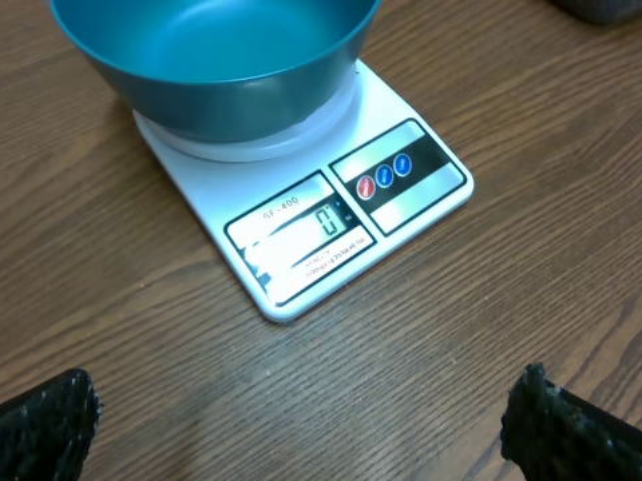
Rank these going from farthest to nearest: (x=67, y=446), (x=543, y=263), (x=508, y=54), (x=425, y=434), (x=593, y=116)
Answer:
(x=508, y=54) → (x=593, y=116) → (x=543, y=263) → (x=425, y=434) → (x=67, y=446)

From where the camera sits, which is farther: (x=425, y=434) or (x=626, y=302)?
(x=626, y=302)

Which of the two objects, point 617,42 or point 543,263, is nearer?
point 543,263

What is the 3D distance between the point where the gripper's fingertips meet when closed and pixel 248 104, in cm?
14.2

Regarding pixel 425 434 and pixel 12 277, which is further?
pixel 12 277

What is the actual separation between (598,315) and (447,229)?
0.095 meters

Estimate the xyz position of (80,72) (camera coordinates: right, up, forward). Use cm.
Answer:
(-17.9, 12.5, 31.7)

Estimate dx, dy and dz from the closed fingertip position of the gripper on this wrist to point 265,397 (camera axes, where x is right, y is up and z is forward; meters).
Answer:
(-0.025, -0.046, 0.124)

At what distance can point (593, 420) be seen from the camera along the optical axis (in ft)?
0.241

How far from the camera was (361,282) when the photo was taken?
0.249 meters

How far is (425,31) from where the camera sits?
350mm

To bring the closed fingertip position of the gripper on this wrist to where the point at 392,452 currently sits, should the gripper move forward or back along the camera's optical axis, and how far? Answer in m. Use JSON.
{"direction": "forward", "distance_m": 0.115}

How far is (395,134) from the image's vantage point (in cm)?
27.2

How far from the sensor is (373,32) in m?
0.347

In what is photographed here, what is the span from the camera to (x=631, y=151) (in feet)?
0.987

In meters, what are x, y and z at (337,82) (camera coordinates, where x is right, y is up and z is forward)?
(0.008, 0.082, 0.224)

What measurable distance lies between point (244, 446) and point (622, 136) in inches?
12.52

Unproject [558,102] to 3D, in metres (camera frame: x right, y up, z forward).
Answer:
(0.173, 0.101, 0.319)

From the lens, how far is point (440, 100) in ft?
1.037

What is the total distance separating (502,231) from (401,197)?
0.068m

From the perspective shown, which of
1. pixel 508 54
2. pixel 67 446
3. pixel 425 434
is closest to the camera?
pixel 67 446

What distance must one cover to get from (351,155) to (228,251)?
0.094 metres

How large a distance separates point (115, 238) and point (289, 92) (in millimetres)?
140

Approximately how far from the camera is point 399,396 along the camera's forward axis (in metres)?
0.222

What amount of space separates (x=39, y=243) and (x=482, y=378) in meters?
0.262

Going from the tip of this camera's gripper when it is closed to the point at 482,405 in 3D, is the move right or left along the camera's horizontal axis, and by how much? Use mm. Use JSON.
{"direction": "right", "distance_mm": 85}

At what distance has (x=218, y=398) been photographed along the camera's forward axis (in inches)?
8.56
